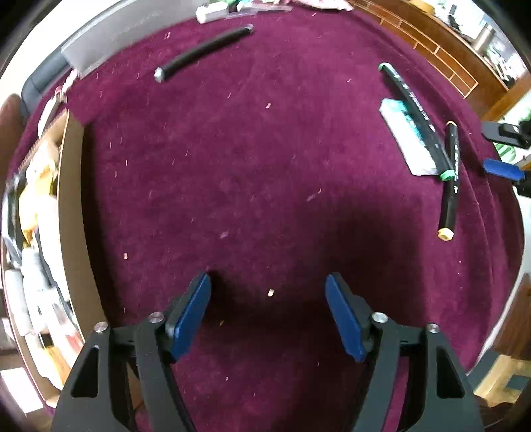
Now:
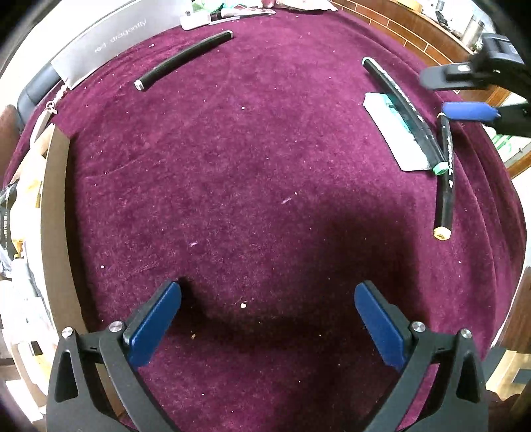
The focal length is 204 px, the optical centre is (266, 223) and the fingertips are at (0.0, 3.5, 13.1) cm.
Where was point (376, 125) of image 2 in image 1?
[391, 131]
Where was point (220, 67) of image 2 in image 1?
[242, 64]
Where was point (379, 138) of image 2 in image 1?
[393, 143]
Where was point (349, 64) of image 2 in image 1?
[367, 69]
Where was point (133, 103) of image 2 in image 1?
[154, 93]
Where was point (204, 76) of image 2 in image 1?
[227, 72]
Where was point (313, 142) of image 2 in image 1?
[334, 144]
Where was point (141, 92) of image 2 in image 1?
[162, 83]
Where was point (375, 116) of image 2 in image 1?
[390, 122]
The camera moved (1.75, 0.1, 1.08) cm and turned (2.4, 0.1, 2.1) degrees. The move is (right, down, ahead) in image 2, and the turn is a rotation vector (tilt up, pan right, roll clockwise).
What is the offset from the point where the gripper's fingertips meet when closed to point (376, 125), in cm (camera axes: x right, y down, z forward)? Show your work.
Same point in image 1: (391, 131)
Lens distortion: too large to triangulate
Depth ≈ 14.2 cm
Right of the camera ≈ 9.6 cm
Down from the camera ≈ -8.5 cm
Offset = (right, down, depth) - fingertips = (9.6, -8.5, 14.2) - (0.0, 3.5, 13.1) = (9.6, -12.0, 1.1) cm
Between the fingers? no
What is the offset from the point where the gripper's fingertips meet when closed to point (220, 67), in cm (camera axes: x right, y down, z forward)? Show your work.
Same point in image 1: (242, 64)
Lens distortion: too large to triangulate
Depth ≈ 16.4 cm
Right of the camera ≈ -4.9 cm
Down from the camera ≈ -16.4 cm
Offset = (right, down, depth) - fingertips = (-4.9, -16.4, 16.4) - (0.0, 3.5, 13.1) = (-4.9, -19.9, 3.3) cm
Between the fingers? no
